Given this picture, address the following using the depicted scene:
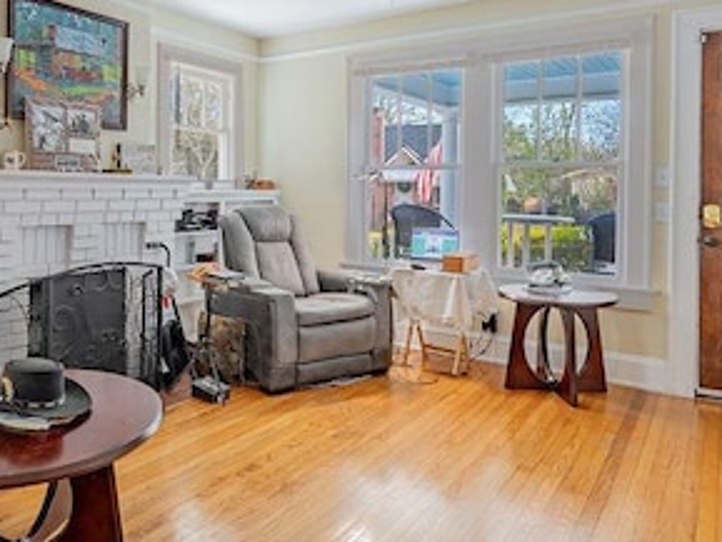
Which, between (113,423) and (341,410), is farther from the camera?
(341,410)

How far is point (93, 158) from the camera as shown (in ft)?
11.7

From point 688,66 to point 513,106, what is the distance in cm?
99

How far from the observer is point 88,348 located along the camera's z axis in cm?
349

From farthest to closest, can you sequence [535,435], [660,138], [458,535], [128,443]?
[660,138]
[535,435]
[458,535]
[128,443]

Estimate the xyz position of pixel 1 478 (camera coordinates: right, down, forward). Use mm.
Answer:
(-838, 484, 1490)

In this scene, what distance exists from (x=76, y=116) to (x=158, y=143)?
1138 mm

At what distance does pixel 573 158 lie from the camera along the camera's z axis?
4594mm

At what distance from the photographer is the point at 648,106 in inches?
170

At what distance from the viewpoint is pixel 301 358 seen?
13.0ft

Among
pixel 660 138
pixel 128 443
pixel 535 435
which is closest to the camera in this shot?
pixel 128 443

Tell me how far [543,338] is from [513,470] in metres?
1.39

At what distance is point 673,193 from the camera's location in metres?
4.32

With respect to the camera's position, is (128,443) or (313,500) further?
(313,500)

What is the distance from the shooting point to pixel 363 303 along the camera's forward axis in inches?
171

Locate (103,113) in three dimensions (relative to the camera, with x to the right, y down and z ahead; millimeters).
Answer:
(-1501, -914, 3641)

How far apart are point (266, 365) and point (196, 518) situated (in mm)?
1498

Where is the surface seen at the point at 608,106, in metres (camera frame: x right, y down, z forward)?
(1.47, -1.05, 4.49)

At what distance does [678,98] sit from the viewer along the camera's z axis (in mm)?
4248

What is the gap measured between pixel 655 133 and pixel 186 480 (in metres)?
3.34

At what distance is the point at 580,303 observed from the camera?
13.3 ft

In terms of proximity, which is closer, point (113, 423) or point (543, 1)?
point (113, 423)

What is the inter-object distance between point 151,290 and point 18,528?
1.84 meters
